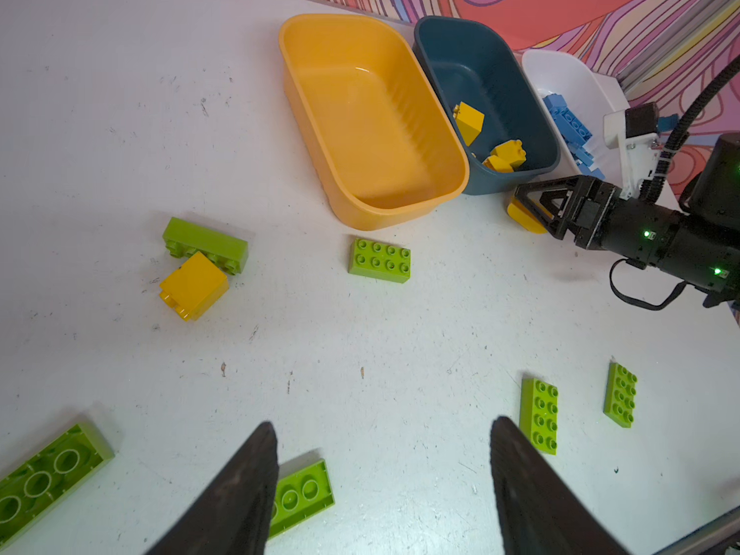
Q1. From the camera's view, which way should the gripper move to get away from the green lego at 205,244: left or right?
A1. Right.

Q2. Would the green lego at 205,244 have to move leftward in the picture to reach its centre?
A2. No.

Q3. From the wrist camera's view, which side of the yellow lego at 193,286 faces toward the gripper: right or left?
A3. Right.

